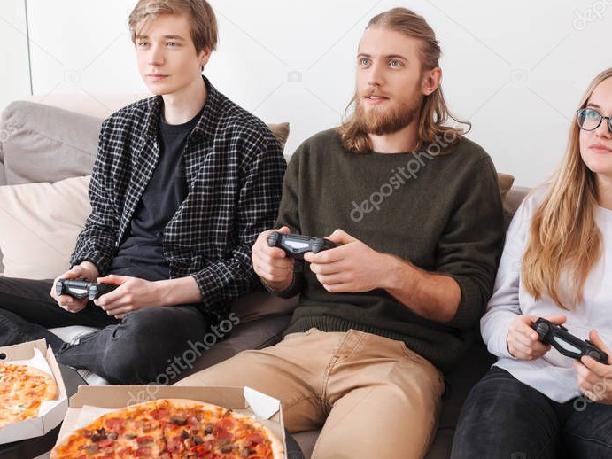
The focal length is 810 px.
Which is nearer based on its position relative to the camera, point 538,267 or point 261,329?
point 538,267

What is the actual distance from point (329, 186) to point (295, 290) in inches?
10.7

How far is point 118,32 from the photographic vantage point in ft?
10.7

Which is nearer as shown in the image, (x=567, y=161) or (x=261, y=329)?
(x=567, y=161)

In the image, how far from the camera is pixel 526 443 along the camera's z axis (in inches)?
59.2

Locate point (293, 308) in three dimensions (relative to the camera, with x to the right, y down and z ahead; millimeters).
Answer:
(-33, 216, 2215)

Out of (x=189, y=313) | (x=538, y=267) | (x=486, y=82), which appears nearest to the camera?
(x=538, y=267)

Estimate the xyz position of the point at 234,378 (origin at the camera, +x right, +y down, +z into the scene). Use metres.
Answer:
(-0.15, 0.32, 1.73)

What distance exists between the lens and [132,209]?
224 cm

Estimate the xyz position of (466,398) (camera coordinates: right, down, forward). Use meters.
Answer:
(0.35, 0.37, 1.77)

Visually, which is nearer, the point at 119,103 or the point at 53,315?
the point at 53,315

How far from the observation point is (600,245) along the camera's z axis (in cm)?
166

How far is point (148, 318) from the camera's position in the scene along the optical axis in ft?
6.16

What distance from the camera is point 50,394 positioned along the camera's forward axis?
1483 millimetres

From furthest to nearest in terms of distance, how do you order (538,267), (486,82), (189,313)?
(486,82), (189,313), (538,267)

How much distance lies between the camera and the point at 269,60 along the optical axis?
9.57 feet

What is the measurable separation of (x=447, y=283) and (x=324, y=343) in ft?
1.00

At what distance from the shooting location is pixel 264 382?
1723mm

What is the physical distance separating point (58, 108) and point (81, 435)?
1570 millimetres

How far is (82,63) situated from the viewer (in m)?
3.39

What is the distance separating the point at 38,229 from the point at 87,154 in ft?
1.01

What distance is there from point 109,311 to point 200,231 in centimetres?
30

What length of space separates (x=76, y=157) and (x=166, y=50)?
64cm
